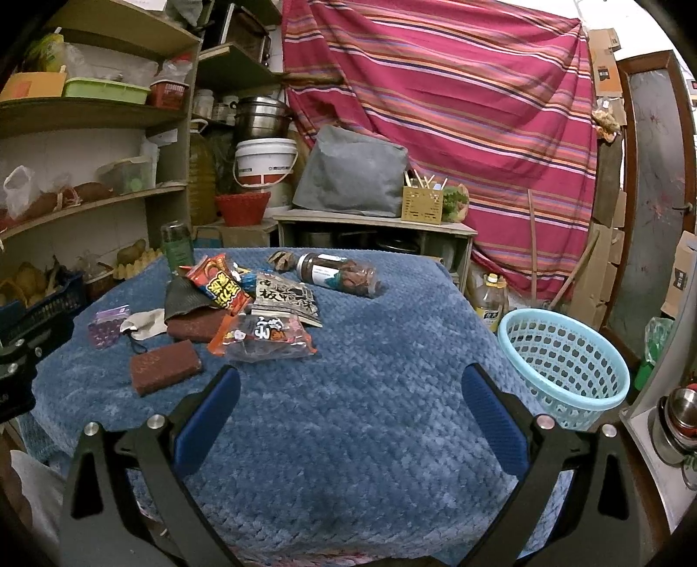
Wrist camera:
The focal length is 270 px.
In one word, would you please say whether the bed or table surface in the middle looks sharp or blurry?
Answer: Sharp
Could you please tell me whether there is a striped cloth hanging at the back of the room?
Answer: Yes, there is.
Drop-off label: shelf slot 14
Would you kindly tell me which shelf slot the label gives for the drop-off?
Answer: The label gives shelf slot 14.
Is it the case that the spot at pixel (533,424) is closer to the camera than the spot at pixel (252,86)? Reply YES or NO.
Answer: YES
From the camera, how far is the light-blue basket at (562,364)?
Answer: 375 millimetres
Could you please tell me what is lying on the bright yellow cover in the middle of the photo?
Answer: The cover is blue, not yellow.
